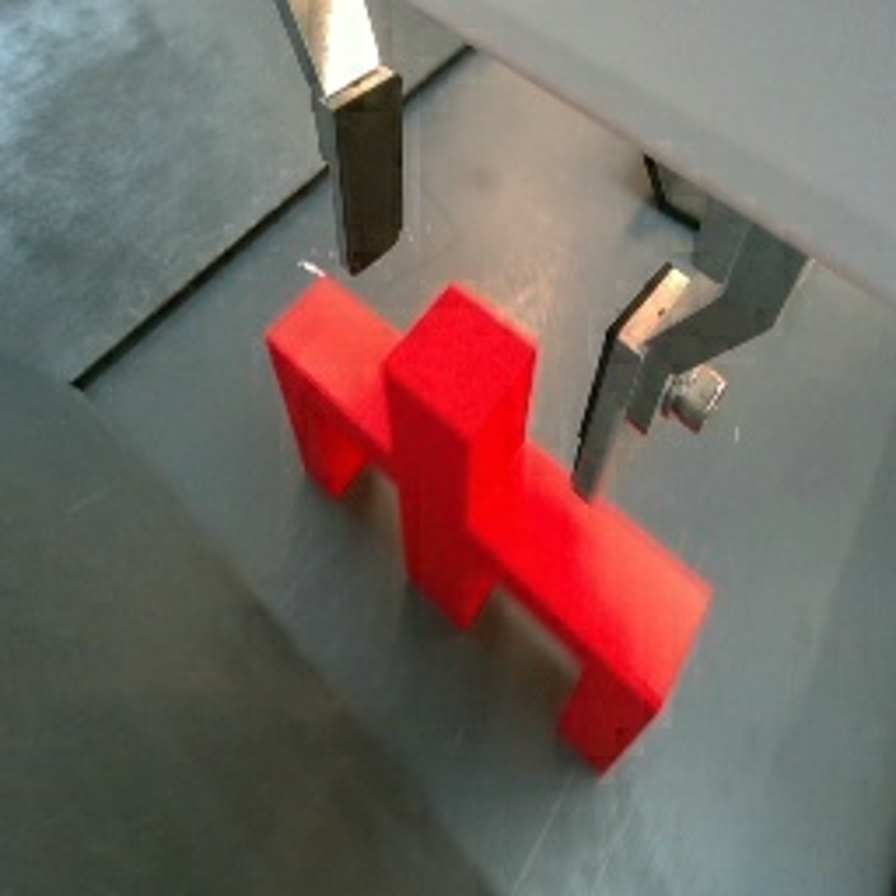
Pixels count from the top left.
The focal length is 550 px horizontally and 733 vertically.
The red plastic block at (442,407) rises 3.9 inches from the work surface.
